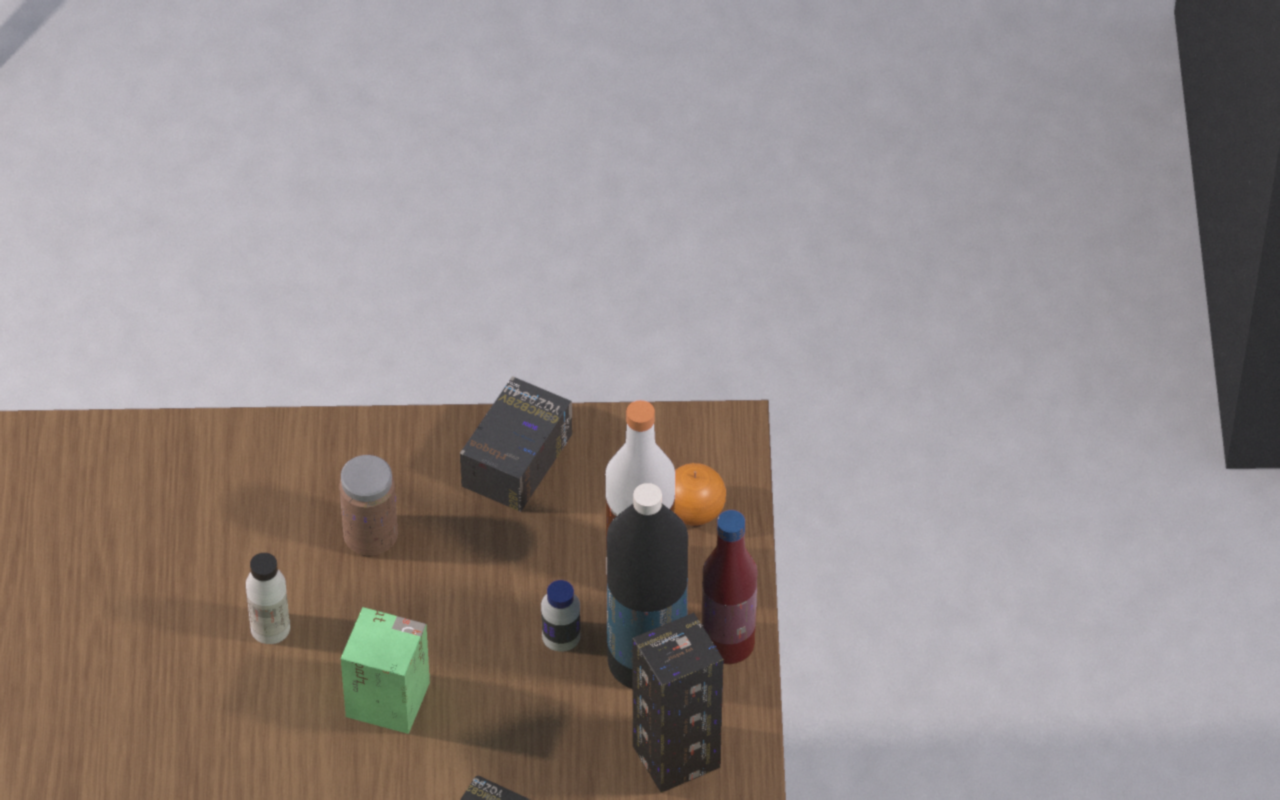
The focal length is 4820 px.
the camera and the spot at pixel (131,683) less than 2.6 meters apart?
A: No
B: Yes
A
How much distance lies between the bottle seen at (267,600) and the box seen at (677,702), point to point?
A: 0.72 meters
B: 0.34 meters
C: 0.49 meters
C
i need the depth for the bottle seen at (267,600)
A: 2.68 meters
B: 5.30 meters
B
From the camera, how far is the jar seen at (368,505)?
A: 5.36 meters
B: 8.78 meters
A
checking depth order, the spot at pixel (303,1) or the box seen at (677,702) nearer the camera?
A: the box seen at (677,702)
B: the spot at pixel (303,1)
A
Estimate the camera's range to the spot at pixel (563,612).
A: 5.31 meters
B: 10.72 meters
A
